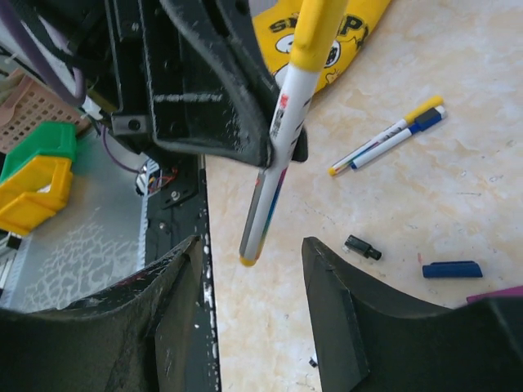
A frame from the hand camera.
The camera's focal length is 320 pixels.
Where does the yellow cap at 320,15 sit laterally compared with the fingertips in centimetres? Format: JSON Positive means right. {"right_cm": 1.9}
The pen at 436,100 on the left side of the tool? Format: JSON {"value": false}
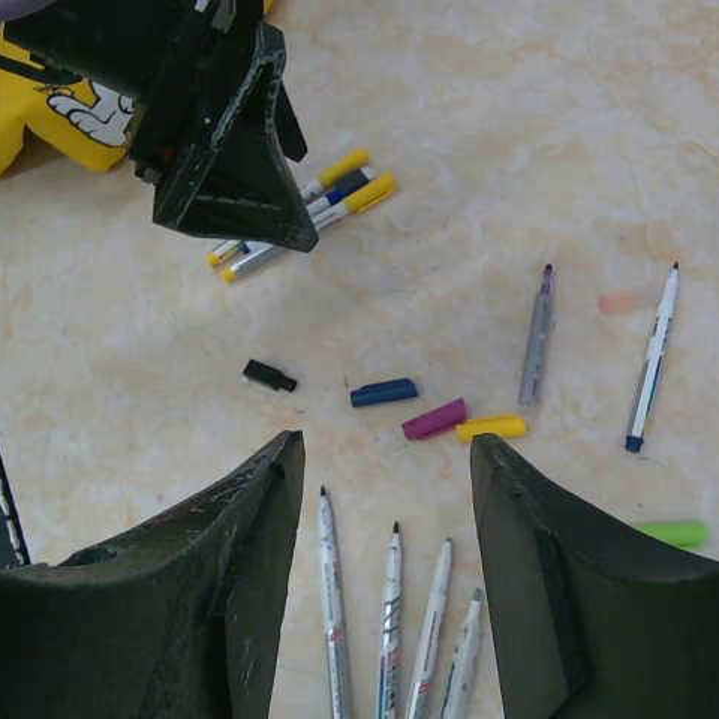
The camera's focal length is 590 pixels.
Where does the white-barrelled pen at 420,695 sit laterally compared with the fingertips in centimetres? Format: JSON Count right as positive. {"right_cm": 1.2}
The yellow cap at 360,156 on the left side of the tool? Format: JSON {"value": true}
